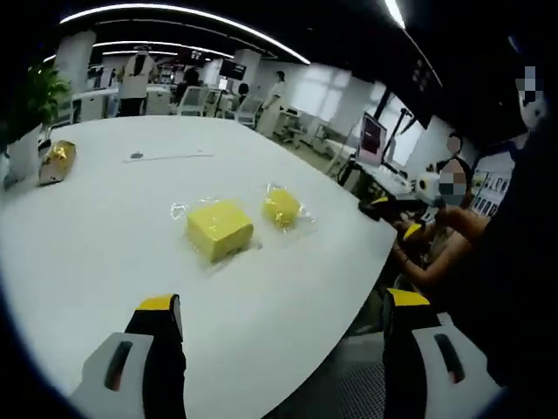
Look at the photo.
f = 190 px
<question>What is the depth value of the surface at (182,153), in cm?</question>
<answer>Close to 48.6 centimetres.</answer>
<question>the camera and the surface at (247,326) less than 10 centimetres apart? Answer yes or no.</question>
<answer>No.</answer>
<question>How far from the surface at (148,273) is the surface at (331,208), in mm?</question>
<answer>Somewhere around 499 millimetres.</answer>
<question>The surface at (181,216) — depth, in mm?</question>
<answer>293 millimetres, roughly.</answer>
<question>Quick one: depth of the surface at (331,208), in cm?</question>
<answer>55.1 centimetres from the camera.</answer>
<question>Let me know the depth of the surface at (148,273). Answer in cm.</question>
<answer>The depth is 18.5 centimetres.</answer>
